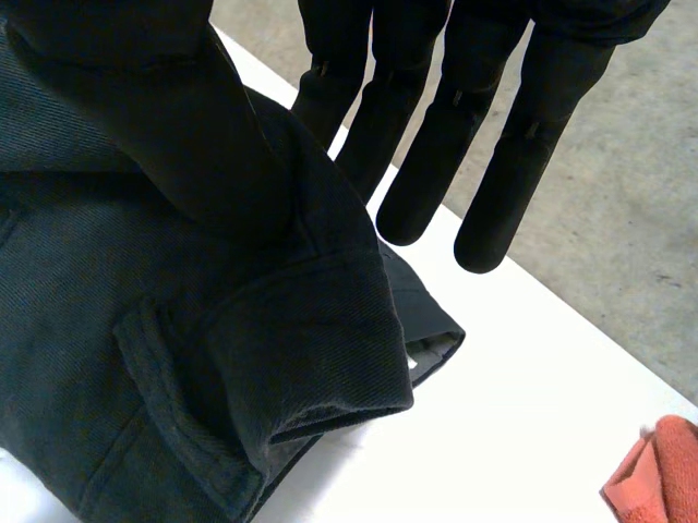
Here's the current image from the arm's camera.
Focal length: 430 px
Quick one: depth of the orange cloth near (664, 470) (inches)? 12.7
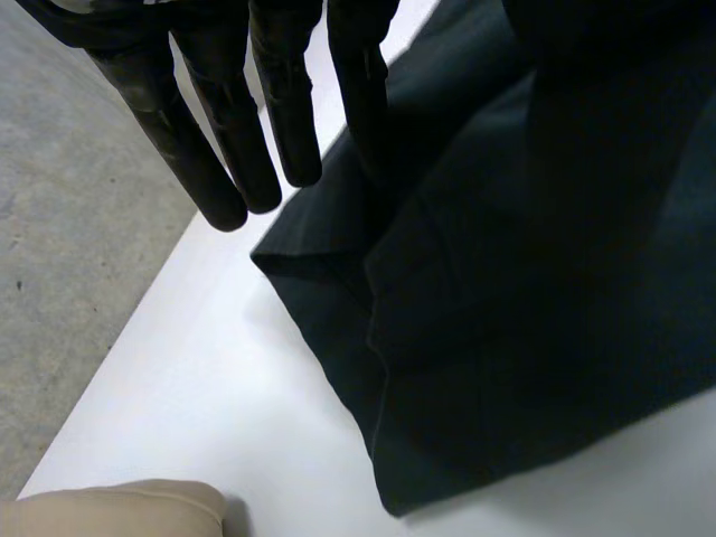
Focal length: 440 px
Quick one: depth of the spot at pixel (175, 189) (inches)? 19.4
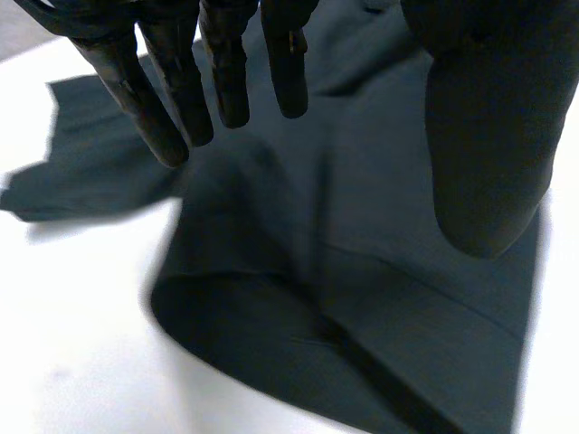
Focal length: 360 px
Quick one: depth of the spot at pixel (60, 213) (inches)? 12.7
